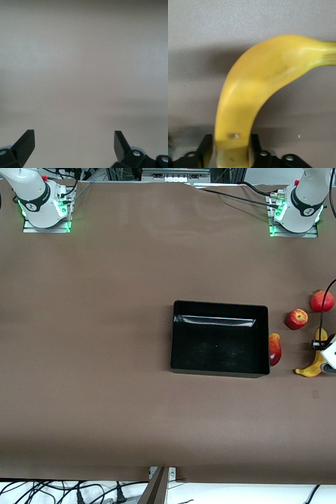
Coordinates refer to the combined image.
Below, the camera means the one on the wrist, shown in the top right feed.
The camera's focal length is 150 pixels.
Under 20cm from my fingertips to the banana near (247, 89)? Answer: Yes.
